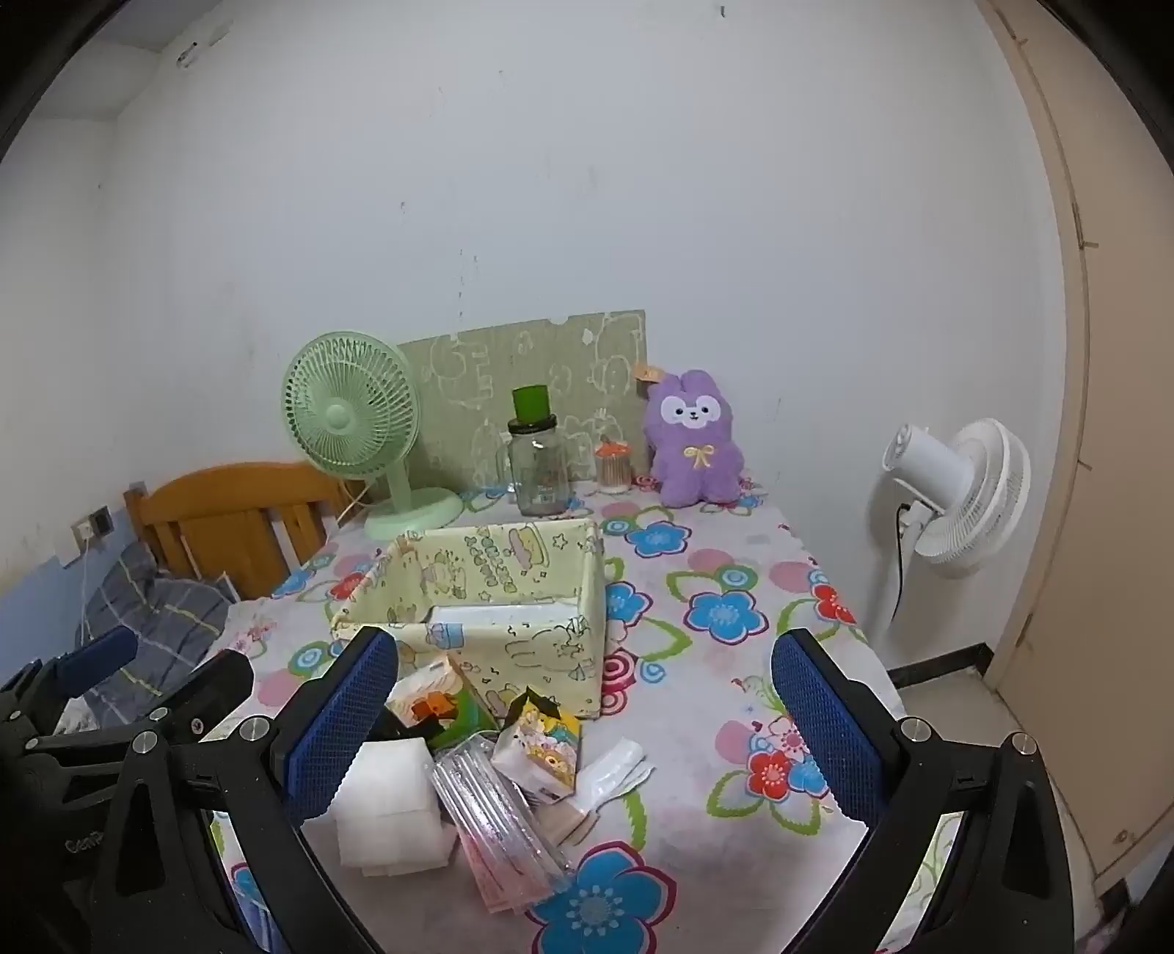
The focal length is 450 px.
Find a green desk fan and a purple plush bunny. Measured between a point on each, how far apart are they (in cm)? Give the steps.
Green desk fan: pixel (348, 395), depth ~ 52.8 cm
Purple plush bunny: pixel (687, 419), depth ~ 64.6 cm
Offset across the image ~ 46.2 cm
Depth offset = 64.6 - 52.8 = 11.8 cm
Straight-line distance = sqrt(offset across the image**2 + depth offset**2) = sqrt(46.2**2 + 11.8**2) = 47.7 cm
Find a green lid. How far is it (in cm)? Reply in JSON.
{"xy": [532, 402], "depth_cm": 62.5}
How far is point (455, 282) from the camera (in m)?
0.678
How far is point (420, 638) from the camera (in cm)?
28.7
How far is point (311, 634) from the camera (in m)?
0.441
